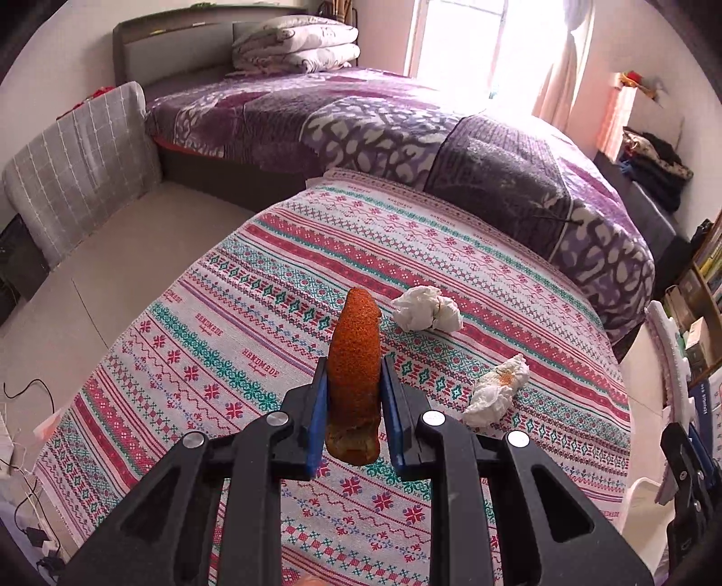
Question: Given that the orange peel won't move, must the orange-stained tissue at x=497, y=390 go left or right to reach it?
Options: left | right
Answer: left

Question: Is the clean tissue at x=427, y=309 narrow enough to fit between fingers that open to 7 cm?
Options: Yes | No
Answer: Yes

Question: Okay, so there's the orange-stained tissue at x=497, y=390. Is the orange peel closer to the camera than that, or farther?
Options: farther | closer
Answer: closer

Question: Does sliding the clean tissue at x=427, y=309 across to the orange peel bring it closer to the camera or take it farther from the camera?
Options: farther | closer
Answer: closer

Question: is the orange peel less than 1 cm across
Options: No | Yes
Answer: No

